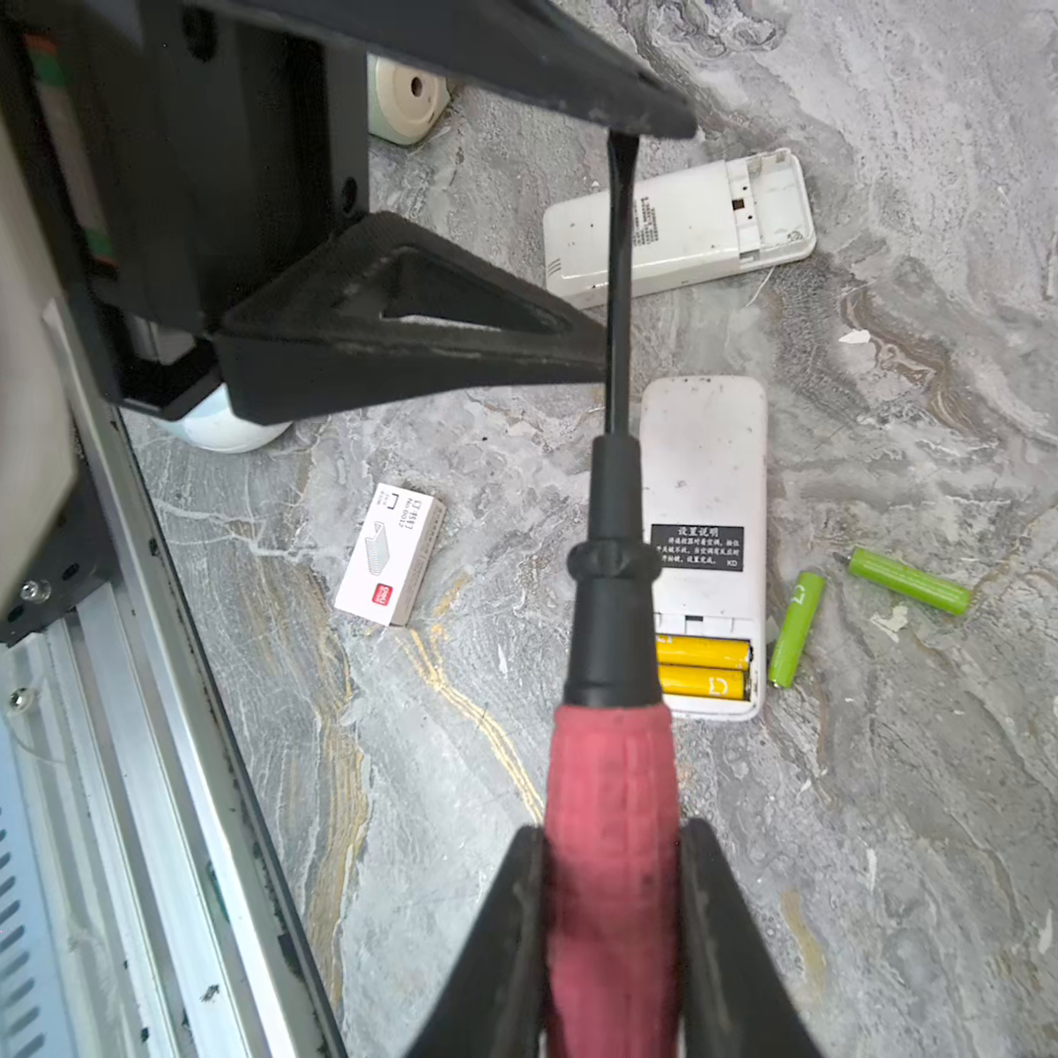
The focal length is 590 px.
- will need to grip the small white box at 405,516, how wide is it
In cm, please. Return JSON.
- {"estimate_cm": 3.4}
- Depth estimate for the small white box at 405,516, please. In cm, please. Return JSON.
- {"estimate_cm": 27.0}
